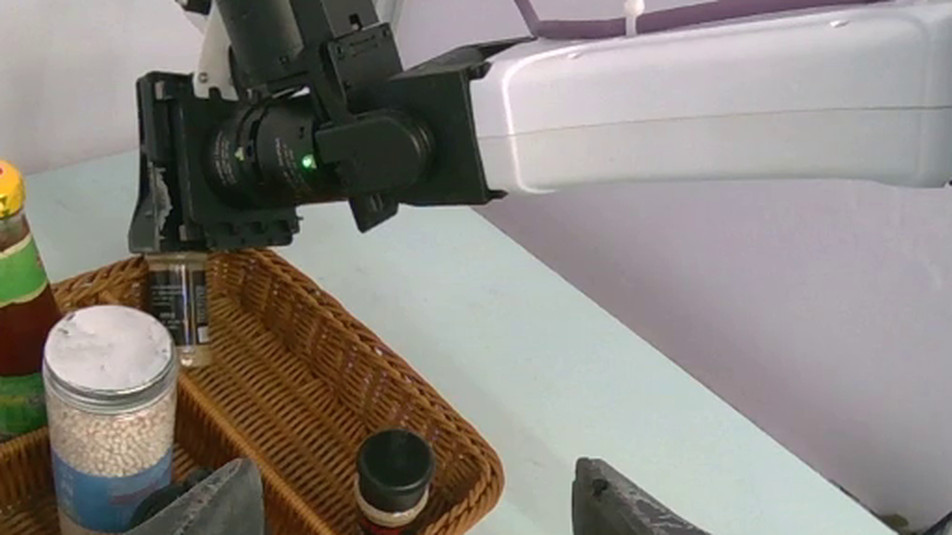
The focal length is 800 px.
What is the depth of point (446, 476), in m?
0.528
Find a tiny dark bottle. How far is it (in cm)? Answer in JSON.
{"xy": [395, 463], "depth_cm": 41.4}
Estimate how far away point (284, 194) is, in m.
0.421
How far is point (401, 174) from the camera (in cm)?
34.9
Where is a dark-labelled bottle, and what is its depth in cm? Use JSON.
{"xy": [6, 310], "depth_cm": 39.5}
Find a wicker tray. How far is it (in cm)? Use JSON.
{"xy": [308, 384], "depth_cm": 58.1}
